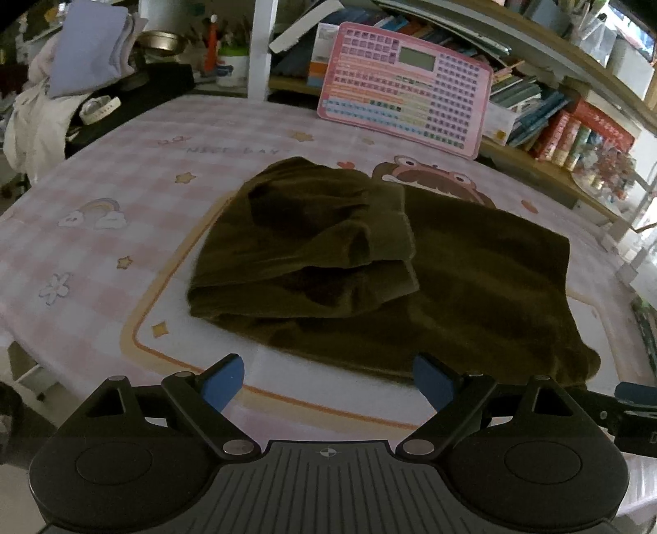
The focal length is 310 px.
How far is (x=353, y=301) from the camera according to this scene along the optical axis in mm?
208

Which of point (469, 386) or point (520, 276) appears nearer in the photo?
point (469, 386)

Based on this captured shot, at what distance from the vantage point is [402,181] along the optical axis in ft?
1.272

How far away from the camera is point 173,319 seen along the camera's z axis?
20.2 cm

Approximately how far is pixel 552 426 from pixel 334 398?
14.5cm

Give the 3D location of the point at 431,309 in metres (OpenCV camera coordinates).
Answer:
(0.078, 0.020, 0.227)

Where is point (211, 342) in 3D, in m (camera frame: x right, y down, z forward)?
(-0.081, 0.041, 0.196)

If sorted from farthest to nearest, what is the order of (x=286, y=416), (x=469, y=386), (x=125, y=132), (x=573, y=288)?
(x=125, y=132) → (x=573, y=288) → (x=286, y=416) → (x=469, y=386)

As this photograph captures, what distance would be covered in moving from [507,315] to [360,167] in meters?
0.268

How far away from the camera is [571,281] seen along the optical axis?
324 mm

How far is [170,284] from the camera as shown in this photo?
0.725 ft

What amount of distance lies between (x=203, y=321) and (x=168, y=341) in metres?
0.029

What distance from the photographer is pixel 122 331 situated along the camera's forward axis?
0.186m

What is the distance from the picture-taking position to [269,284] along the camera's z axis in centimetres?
19.5

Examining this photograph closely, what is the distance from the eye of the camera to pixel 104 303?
0.196 metres

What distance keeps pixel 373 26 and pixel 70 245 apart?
591 mm

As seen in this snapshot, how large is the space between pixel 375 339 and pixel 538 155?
63.4 centimetres

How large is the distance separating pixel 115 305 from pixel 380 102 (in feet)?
1.682

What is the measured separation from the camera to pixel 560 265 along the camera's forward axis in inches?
10.93

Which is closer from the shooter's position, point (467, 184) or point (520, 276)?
point (520, 276)

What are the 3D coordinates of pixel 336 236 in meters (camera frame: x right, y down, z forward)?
(0.005, -0.030, 0.199)

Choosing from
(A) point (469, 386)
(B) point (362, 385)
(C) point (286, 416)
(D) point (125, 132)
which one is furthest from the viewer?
(D) point (125, 132)

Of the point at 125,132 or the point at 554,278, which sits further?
the point at 125,132
